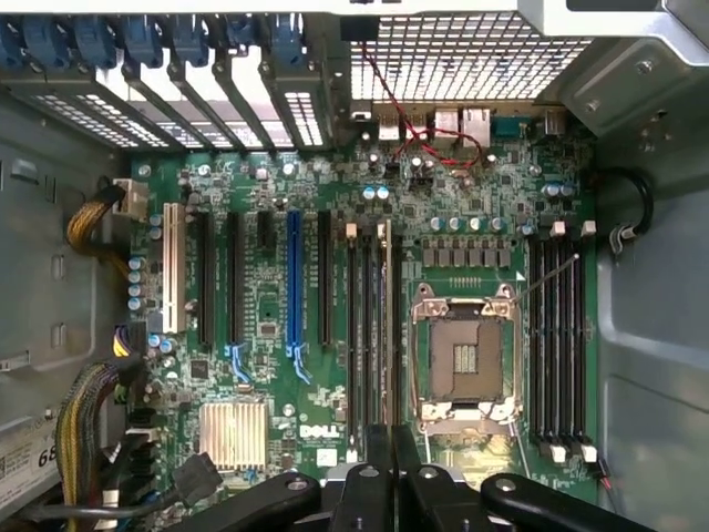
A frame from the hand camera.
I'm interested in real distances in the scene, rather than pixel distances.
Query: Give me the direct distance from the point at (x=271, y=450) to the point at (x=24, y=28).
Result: Somewhere around 26.5 cm.
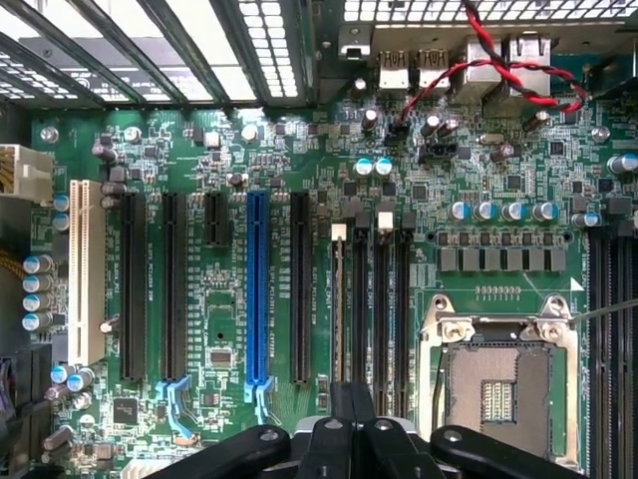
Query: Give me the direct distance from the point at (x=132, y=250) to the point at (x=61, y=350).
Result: Somewhere around 6.3 cm.
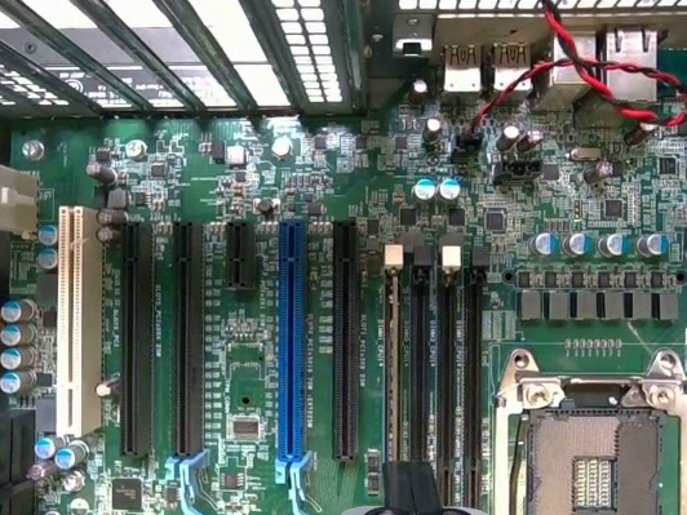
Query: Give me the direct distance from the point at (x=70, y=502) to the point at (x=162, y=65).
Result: Somewhere around 17.0 cm.
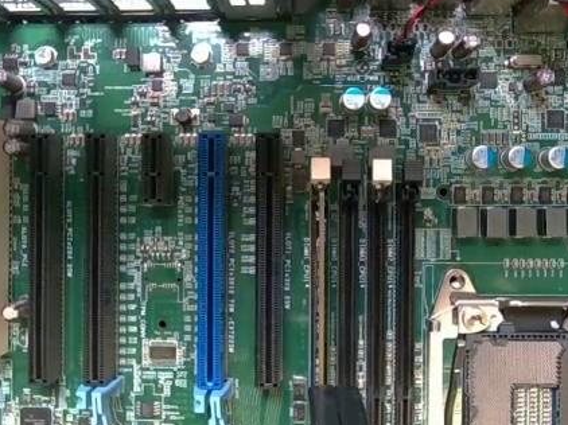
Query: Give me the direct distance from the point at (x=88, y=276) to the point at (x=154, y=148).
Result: Somewhere around 5.2 cm.
